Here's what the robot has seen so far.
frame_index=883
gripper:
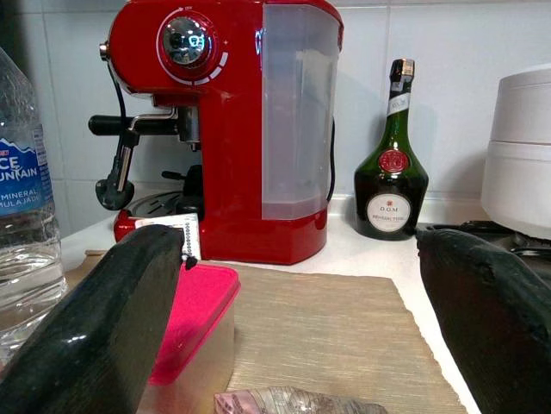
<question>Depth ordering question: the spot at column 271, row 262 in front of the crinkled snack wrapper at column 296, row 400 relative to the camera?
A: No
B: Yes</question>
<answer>A</answer>
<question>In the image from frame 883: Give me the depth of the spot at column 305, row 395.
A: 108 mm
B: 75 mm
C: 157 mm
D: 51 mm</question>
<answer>C</answer>
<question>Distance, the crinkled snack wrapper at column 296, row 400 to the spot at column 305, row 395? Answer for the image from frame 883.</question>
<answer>6 mm</answer>
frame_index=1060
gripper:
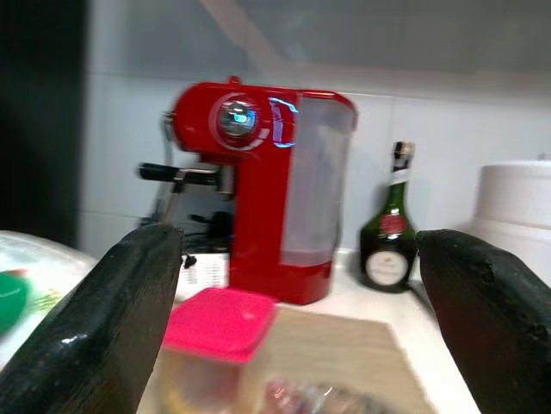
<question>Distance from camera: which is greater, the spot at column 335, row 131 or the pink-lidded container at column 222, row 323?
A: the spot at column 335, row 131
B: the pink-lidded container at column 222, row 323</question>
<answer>A</answer>
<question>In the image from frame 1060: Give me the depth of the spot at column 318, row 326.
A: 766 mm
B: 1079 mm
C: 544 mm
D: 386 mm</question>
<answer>D</answer>
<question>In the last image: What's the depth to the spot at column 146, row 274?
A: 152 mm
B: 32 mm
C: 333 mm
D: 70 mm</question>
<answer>D</answer>
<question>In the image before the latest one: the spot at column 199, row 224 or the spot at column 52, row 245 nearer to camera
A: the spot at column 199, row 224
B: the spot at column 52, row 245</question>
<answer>B</answer>
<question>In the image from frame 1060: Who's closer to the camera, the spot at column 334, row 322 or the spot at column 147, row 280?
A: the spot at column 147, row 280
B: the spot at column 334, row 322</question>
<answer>A</answer>
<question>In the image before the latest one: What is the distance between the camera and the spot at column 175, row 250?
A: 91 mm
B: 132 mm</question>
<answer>A</answer>
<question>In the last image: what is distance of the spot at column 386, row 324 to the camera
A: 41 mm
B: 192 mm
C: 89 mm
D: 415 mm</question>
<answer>D</answer>
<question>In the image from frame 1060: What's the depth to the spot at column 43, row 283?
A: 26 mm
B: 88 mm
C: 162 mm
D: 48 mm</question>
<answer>C</answer>
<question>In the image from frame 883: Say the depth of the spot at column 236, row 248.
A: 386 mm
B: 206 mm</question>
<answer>A</answer>
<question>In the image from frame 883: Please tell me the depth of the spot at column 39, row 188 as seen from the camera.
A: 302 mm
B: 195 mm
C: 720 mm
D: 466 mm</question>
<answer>B</answer>
